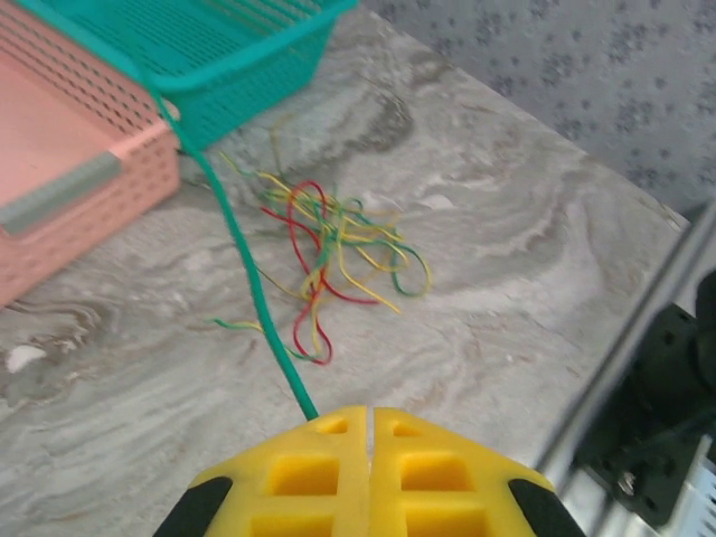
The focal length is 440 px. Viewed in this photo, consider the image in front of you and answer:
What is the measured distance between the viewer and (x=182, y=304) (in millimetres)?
335

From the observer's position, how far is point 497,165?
49.5cm

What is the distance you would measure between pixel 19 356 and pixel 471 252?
36.4 centimetres

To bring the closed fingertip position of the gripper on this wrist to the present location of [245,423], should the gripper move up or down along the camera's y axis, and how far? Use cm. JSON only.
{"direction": "down", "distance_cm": 6.9}

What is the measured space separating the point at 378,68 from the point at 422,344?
383 mm

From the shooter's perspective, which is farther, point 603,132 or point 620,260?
point 603,132

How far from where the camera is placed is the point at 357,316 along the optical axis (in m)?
0.356

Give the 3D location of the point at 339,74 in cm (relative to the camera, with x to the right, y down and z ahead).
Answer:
(-3.0, -24.2, 54.2)

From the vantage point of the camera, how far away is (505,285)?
40.0 centimetres

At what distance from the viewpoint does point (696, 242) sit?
483mm

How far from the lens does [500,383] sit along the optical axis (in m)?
0.344

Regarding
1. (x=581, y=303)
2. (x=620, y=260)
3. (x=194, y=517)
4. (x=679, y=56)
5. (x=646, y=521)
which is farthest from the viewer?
(x=679, y=56)

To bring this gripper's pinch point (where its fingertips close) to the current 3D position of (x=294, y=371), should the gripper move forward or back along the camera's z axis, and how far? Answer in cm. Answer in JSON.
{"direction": "forward", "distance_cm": 22.4}

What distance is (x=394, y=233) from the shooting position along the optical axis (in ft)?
1.350

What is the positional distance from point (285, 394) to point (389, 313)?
0.106 m

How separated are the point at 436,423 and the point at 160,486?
0.186 m

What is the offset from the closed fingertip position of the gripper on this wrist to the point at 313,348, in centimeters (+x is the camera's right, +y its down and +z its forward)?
(-3.9, 2.5, 24.1)

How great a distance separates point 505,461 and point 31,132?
1.610 ft

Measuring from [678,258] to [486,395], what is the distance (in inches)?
11.53

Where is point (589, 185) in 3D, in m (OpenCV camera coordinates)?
(0.261, -0.097, 0.504)

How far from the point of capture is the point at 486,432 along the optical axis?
0.320 metres

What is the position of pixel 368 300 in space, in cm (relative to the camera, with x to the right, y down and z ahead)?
(0.4, 2.6, 36.5)

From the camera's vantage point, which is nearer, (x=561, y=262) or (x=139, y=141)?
(x=139, y=141)

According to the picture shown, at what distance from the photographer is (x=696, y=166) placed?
52.9 centimetres

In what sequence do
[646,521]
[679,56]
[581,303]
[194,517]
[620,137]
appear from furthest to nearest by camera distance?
[620,137], [679,56], [581,303], [646,521], [194,517]

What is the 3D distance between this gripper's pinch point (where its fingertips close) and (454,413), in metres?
0.250

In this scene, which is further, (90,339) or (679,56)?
(679,56)
